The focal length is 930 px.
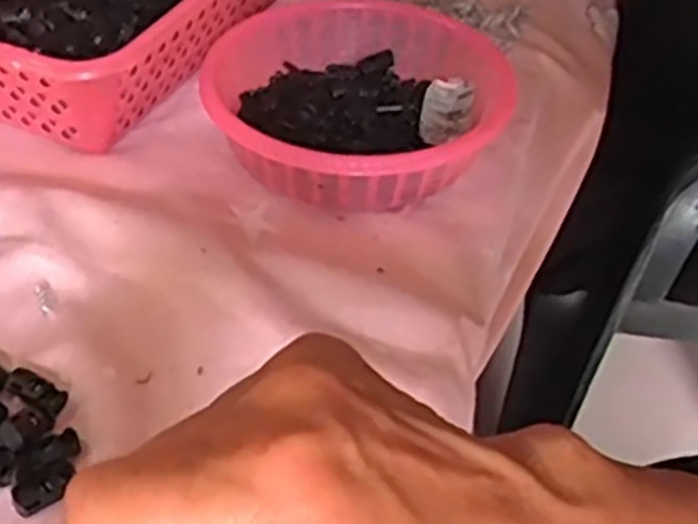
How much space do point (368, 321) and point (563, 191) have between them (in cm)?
22.6

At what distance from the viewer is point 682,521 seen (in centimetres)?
25.3

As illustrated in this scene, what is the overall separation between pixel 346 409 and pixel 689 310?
0.578 metres

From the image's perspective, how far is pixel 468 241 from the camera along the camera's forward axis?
0.498 metres

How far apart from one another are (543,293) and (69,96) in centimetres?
41.9

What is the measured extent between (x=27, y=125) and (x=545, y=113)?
32.2cm

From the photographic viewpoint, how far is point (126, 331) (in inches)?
16.82

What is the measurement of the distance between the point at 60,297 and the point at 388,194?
175 mm

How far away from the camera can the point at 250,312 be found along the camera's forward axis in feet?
1.445

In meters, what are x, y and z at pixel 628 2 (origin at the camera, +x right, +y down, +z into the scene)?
(0.189, -0.180, 0.685)

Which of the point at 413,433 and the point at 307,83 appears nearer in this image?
the point at 413,433

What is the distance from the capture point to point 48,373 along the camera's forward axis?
0.407m

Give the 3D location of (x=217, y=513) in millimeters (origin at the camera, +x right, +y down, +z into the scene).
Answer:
(-27, 50, 182)

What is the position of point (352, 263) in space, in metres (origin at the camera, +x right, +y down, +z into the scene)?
(-0.001, 0.001, 0.476)

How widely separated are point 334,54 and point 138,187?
160 millimetres

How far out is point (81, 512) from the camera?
0.614ft

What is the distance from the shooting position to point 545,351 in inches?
31.27

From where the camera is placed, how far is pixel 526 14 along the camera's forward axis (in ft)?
2.203

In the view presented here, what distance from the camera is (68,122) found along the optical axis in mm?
509
